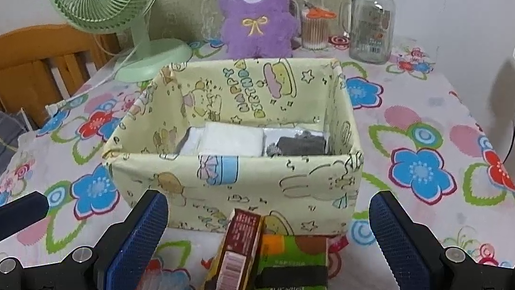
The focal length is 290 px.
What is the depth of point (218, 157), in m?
0.186
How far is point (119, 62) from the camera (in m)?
0.548
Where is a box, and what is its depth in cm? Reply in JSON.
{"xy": [300, 194], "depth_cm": 19.7}
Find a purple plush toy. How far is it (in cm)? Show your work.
Pixel: (261, 25)
Opposite edges: (220, 8), (289, 3)
Size in the image = √((289 - 220)² + (8 - 3)²) = 69 px
Actual size ≈ 12.5 cm
Distance from the camera = focal length · actual size / size in the image = 290 · 12.5 / 69 = 52.5 cm
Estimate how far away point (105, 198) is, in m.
0.284
